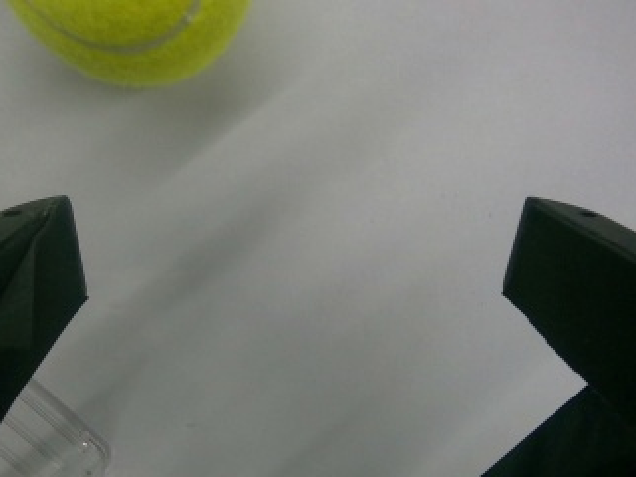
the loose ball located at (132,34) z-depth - 3.7 in.
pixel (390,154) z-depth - 6.7 in.
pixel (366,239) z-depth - 6.8 in.
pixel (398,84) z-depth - 6.6 in.
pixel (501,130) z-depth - 7.2 in.
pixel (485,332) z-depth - 7.7 in.
